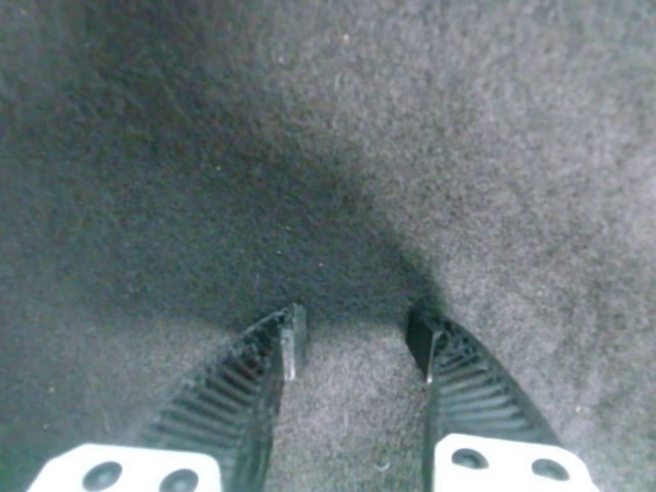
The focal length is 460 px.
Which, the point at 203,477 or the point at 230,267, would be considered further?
the point at 230,267

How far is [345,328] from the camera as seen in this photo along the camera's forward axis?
0.139m

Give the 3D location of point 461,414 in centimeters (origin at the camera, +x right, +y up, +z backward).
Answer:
(2.3, -3.2, -8.8)

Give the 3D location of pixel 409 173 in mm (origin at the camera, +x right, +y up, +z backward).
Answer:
(19, 20, -130)

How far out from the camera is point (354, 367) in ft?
0.452

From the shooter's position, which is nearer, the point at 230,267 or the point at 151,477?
the point at 151,477

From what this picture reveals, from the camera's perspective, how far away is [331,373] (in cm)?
13.5

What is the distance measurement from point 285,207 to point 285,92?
0.031 m

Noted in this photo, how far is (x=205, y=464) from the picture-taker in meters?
0.075

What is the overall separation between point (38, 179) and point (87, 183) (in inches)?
0.47

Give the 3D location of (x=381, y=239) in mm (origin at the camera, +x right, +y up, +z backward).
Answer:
(12, 2, -136)

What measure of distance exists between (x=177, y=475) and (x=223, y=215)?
7.3 centimetres

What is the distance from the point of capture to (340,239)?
5.29 inches

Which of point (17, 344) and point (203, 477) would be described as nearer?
point (203, 477)

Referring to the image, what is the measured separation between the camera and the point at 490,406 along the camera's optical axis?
0.292 feet

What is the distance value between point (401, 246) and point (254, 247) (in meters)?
0.043

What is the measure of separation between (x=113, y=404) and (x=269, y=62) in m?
0.110

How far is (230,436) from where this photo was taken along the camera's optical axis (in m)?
0.084

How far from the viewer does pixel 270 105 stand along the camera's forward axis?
122 millimetres

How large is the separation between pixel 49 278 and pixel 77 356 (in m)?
0.025

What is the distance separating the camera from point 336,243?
13.5 cm
